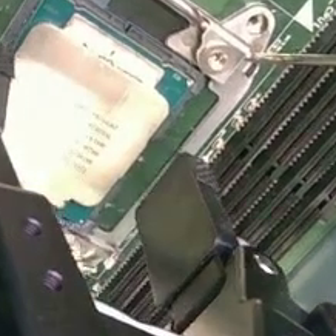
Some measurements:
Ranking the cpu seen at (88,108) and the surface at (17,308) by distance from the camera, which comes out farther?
the cpu seen at (88,108)

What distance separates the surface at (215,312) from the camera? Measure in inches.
4.6 inches

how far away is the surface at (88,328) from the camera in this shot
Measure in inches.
2.9 inches

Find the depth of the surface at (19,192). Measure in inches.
3.6 inches

